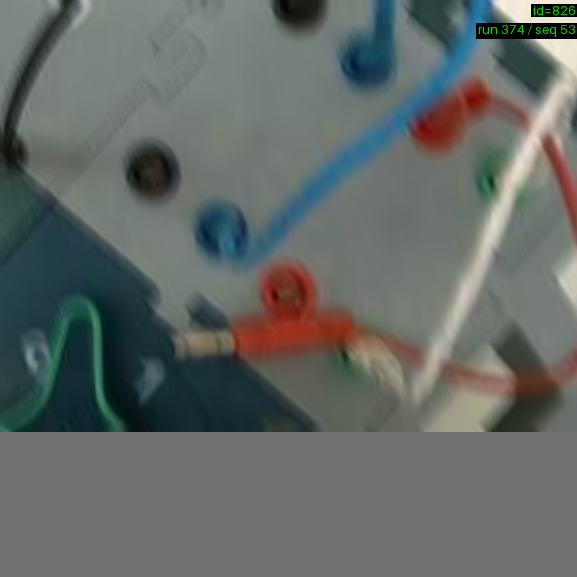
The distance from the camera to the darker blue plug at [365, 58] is 235 millimeters.
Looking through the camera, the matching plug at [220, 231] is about 231 millimeters away.
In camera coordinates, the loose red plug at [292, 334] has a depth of 228 millimeters.
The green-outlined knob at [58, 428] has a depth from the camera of 218 millimeters.
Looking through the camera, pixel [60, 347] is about 218 millimeters away.
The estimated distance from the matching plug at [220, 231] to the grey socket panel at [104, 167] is 34 millimeters.
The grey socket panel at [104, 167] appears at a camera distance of 233 millimeters.
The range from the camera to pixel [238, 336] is 228 millimeters.
